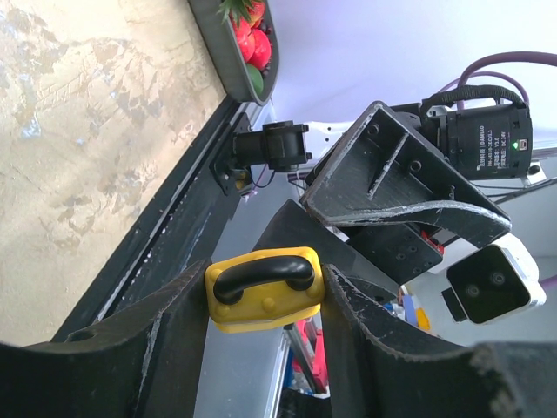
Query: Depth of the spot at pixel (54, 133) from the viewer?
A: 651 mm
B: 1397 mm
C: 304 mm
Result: C: 304 mm
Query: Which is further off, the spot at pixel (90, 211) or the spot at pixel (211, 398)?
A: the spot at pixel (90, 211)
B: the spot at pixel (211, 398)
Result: B: the spot at pixel (211, 398)
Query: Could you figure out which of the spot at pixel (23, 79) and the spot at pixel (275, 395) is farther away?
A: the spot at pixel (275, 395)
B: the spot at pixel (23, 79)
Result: A: the spot at pixel (275, 395)
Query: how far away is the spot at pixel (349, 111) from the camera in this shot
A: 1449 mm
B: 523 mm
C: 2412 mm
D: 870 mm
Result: D: 870 mm
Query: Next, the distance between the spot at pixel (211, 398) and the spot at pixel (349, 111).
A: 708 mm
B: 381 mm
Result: A: 708 mm
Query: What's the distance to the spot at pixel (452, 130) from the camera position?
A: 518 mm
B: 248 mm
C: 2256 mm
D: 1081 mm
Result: B: 248 mm
